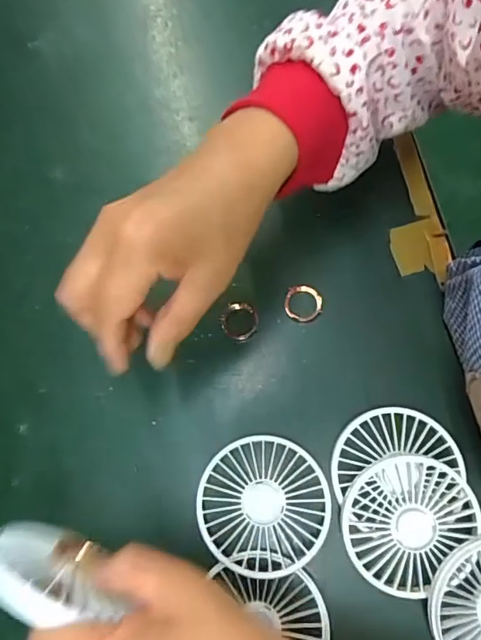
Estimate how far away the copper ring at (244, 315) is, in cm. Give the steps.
Edge pixels: (240, 302), (240, 342)
True span: about 3.1 cm
Span in the image = 342 - 302 = 40 px
Focal length: about 480 px
Depth = focal length * true span / span in the image = 480 * 3.1 / 40 = 37.2 cm
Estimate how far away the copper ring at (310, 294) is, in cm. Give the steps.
Edge pixels: (284, 304), (322, 304)
True span: about 3.0 cm
Span in the image = 322 - 284 = 38 px
Depth = focal length * true span / span in the image = 480 * 3.0 / 38 = 37.9 cm
